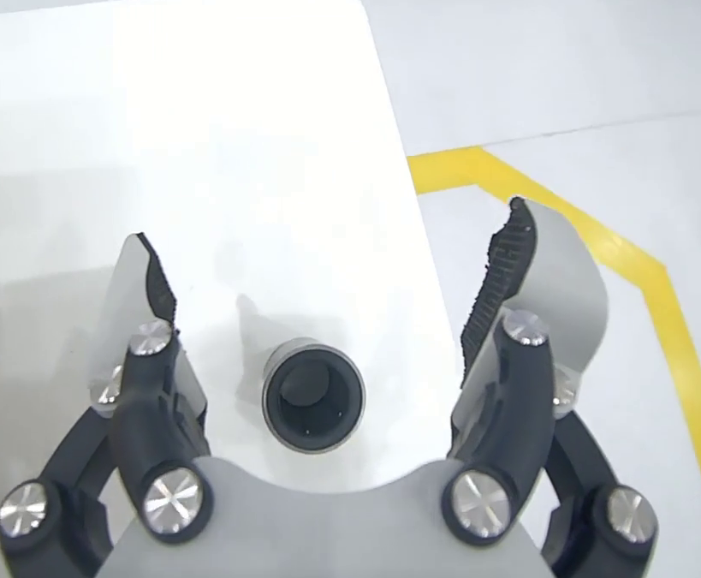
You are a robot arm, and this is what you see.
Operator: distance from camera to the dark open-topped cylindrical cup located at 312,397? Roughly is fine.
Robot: 23 centimetres
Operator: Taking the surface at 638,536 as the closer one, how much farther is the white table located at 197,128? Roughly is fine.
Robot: 20 centimetres
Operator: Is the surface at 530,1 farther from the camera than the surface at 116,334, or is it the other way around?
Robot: The surface at 530,1
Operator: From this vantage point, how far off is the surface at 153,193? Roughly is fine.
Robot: 27 centimetres
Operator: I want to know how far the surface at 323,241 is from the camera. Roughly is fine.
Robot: 28 centimetres
